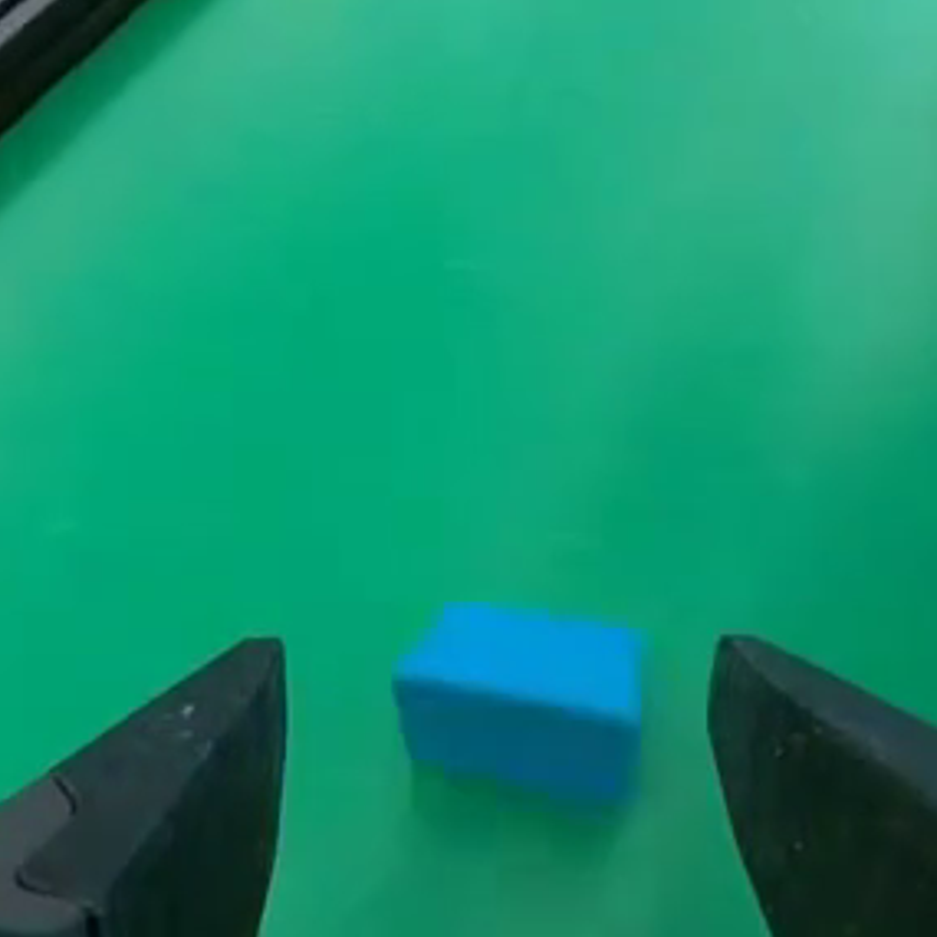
From the viewpoint of this photo, the small blue block at (517, 701) is 132 millimetres away.
To grasp the small blue block at (517, 701), the gripper must open about 30 millimetres.
